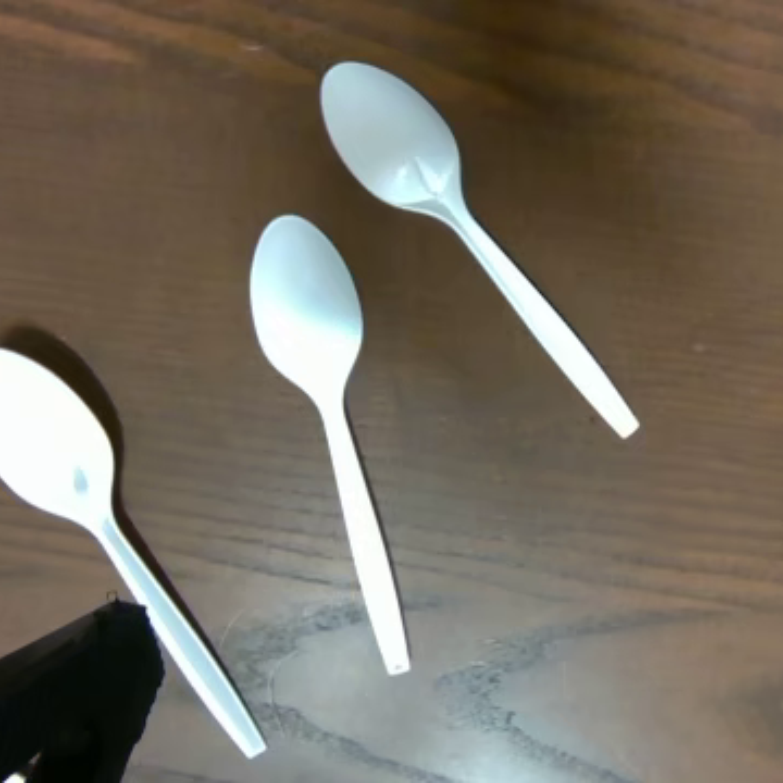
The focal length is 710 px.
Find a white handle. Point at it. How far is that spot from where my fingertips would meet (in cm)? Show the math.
Where the fingertips would meet: pixel (470, 642), depth ~ 9.5 cm
White handle: pixel (357, 510), depth ~ 25.4 cm
Ahead = object depth - fingertip depth = 25.4 - 9.5 = 15.9 cm
Right of the fingertips ~ -4.2 cm
Down from the fingertips ~ 0.8 cm
Total distance = sqrt(ahead**2 + right**2 + down**2) = sqrt(15.9**2 + (-4.2)**2 + 0.8**2) = 16.5 cm
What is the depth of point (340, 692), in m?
0.257
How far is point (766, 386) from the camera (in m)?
0.266
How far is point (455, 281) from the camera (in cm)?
25.5
